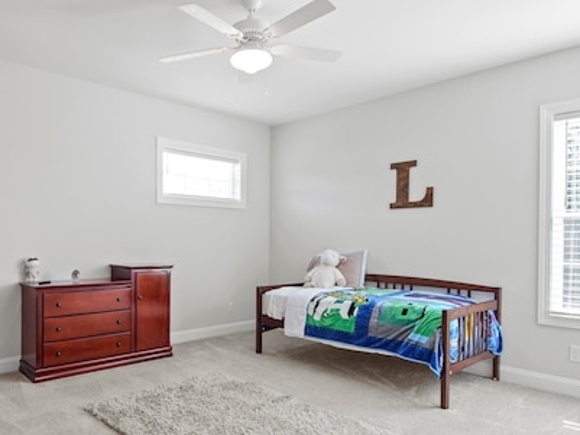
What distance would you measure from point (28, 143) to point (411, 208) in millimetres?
3538

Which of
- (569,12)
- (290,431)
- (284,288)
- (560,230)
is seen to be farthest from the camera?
(284,288)

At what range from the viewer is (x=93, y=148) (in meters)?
3.98

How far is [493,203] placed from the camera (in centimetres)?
398

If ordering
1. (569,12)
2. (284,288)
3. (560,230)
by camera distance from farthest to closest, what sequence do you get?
(284,288) → (560,230) → (569,12)

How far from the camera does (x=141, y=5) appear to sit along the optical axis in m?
2.71

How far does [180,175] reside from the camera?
4763mm

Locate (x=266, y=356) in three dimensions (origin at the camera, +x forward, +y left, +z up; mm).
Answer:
(4197, 236, -1335)

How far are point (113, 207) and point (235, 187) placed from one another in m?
1.62

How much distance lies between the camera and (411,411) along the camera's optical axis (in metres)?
2.99

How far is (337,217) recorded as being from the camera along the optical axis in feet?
16.6

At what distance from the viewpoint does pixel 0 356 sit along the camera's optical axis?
3310 millimetres

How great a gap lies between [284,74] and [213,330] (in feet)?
9.30

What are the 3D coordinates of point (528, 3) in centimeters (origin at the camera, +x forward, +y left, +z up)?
(297, -140, 128)

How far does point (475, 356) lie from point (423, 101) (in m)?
2.34

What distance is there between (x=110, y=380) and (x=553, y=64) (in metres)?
4.19

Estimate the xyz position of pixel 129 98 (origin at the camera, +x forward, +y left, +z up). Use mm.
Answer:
(4282, 1602, 1174)

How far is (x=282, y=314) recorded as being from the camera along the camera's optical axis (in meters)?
4.11

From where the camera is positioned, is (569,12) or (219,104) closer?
(569,12)

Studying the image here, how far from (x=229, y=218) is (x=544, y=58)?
3.27 metres

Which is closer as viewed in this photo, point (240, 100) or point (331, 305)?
point (331, 305)

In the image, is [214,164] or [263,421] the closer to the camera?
[263,421]

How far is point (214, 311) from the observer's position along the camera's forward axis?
4.99 metres
